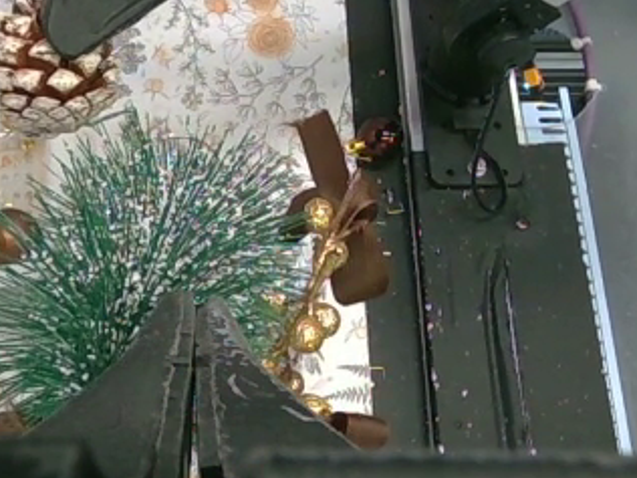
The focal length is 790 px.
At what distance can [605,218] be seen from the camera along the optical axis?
2.053ft

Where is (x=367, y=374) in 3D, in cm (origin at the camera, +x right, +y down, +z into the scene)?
(3.3, 9.5, 56.9)

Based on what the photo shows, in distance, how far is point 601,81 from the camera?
0.666 meters

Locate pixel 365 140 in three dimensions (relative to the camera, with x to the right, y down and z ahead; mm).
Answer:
(35, -77, 623)

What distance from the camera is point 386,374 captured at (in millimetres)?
574

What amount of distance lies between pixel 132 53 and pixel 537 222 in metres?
0.347

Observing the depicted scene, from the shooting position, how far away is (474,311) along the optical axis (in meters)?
0.590

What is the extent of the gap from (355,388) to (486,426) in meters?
0.092

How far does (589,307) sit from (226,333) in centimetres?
51.9

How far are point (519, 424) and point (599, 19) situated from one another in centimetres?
34.7

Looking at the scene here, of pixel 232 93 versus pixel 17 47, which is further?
pixel 232 93

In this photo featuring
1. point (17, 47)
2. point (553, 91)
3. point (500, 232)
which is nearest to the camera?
point (17, 47)

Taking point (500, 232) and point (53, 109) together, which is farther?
point (500, 232)

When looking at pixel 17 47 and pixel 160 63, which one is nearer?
pixel 17 47

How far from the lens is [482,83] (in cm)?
60.5

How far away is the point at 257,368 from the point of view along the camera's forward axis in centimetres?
11.1

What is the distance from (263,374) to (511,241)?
0.522m

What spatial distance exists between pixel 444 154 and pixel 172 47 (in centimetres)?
23.8

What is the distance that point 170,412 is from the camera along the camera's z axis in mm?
93

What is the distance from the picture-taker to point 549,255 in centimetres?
60.7

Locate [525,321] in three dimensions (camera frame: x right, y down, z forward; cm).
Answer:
(14.5, 5.8, 58.9)

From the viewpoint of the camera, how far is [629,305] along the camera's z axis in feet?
1.983

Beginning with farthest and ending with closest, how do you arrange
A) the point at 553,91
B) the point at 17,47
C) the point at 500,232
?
the point at 553,91 > the point at 500,232 > the point at 17,47
